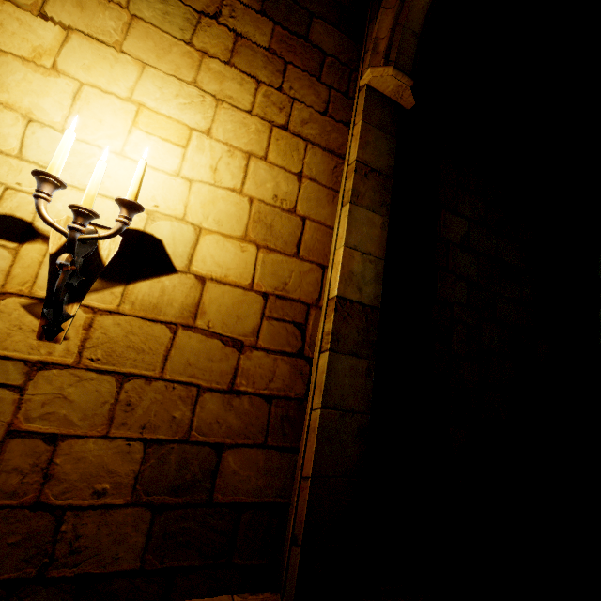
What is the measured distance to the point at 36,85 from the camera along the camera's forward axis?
1579mm

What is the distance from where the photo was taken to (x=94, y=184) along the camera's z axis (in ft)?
4.73

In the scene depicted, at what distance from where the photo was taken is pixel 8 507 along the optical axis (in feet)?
4.25

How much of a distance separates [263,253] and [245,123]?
3.00 feet

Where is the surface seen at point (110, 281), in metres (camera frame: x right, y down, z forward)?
(-0.99, -0.10, 1.57)

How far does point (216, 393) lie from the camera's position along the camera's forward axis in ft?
5.54

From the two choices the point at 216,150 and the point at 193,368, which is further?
the point at 216,150

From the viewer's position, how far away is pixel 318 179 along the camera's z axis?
2203 mm

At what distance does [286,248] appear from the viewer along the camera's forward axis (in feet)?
6.61

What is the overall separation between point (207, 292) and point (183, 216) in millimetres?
473

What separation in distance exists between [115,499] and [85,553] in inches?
9.1

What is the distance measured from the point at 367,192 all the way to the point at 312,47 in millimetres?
1299

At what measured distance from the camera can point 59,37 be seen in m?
1.67

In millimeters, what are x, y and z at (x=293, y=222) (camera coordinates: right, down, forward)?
(-48, -538, 2062)

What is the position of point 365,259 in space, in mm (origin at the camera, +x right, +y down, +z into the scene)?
(464, -290, 2137)

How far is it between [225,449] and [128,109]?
6.66 feet

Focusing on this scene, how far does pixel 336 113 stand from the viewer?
2396 millimetres

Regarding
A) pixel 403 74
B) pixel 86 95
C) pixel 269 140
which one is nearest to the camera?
pixel 86 95

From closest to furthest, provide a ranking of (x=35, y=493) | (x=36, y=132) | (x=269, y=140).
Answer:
(x=35, y=493)
(x=36, y=132)
(x=269, y=140)

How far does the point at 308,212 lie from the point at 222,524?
1948 millimetres

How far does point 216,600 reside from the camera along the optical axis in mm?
1521

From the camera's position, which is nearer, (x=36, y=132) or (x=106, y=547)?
(x=106, y=547)

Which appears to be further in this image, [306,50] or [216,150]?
[306,50]
